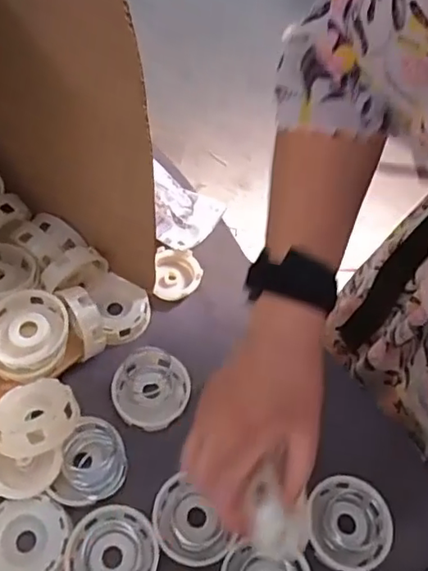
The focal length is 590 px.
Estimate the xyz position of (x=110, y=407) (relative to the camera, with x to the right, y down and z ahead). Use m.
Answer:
(-0.082, 0.095, 0.481)

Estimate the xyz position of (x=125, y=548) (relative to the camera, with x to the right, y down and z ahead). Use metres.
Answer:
(-0.062, 0.180, 0.431)

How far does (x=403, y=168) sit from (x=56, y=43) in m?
0.237

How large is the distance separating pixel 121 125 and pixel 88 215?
127 millimetres

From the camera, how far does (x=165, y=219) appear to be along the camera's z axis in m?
0.563

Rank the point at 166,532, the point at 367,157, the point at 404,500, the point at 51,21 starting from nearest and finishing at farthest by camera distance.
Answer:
the point at 51,21, the point at 367,157, the point at 166,532, the point at 404,500

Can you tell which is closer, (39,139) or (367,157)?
(367,157)

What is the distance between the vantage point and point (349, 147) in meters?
0.358

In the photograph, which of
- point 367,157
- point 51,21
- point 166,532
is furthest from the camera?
point 166,532

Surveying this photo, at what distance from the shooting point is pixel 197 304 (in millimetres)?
531

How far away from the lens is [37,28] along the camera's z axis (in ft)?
1.121

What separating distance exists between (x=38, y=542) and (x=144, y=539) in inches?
2.83

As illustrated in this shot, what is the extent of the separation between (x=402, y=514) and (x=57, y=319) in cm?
33.5

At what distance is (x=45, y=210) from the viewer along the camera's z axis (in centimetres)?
50.1

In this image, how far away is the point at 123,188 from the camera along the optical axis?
17.03 inches

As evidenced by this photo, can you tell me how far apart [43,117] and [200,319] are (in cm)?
21.8

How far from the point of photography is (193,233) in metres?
0.561

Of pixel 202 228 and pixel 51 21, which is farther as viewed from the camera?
pixel 202 228

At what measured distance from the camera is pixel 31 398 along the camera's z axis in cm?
44.8

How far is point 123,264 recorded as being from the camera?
51.1 cm

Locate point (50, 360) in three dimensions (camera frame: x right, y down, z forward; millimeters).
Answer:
(-126, 57, 464)

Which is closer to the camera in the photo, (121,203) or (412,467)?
(121,203)

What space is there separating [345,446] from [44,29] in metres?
0.413
